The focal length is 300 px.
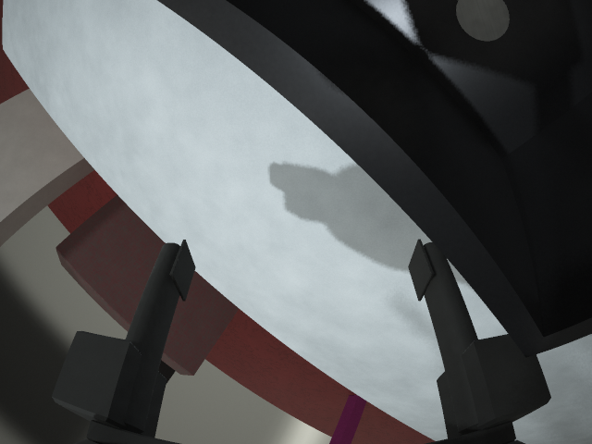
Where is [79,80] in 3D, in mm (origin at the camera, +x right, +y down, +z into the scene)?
(-183, -120, 184)

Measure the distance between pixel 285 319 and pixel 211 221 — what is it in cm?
11.5

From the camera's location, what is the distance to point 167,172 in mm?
204

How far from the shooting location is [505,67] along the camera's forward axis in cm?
8.1

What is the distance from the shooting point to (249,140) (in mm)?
157

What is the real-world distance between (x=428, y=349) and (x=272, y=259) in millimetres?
144

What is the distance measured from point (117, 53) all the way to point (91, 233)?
110.9cm

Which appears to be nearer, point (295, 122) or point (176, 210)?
point (295, 122)

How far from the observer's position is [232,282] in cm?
26.1

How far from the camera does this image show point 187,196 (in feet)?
0.69

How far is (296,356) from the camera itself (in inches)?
95.04

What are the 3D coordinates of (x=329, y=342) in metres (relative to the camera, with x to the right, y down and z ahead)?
(0.031, 0.111, 0.258)

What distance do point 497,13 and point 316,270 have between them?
178mm

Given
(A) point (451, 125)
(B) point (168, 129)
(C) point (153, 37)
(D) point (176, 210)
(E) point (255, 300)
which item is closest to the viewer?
(A) point (451, 125)

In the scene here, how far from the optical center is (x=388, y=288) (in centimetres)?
18.2

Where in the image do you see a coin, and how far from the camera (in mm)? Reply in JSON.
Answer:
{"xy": [483, 18], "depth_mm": 73}

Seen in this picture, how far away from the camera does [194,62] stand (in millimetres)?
138

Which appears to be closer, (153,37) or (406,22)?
(406,22)
